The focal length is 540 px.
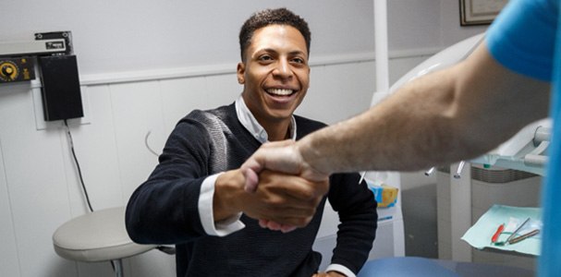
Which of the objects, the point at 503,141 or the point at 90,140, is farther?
the point at 90,140

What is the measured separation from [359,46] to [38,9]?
4.78 feet

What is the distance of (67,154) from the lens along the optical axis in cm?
208

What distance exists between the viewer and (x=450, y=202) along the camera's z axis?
2.20 meters

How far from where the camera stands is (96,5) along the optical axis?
207 cm

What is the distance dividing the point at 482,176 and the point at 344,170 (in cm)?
130

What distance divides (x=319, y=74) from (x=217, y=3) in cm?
58

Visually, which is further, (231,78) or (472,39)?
(231,78)

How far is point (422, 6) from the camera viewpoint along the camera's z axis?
9.39 feet

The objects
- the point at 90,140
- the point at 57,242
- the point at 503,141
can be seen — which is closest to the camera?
the point at 503,141

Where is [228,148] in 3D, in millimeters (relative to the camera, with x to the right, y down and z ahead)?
(-135, 25, 1409)

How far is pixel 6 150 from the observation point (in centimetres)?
199

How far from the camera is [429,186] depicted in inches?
115

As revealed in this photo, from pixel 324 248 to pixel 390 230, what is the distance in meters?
0.27

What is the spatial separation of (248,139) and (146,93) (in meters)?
0.89

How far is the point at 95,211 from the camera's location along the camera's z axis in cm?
203

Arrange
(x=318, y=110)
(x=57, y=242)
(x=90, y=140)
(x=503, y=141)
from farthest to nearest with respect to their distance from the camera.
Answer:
(x=318, y=110), (x=90, y=140), (x=57, y=242), (x=503, y=141)

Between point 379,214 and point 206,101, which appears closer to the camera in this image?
point 379,214

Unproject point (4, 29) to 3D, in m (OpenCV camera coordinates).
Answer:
(-1.00, -0.40, 1.95)

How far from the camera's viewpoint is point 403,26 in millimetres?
2816

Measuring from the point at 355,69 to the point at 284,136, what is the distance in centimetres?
122

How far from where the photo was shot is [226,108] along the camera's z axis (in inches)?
58.4

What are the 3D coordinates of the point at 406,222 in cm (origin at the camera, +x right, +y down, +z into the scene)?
(67, 45, 288)
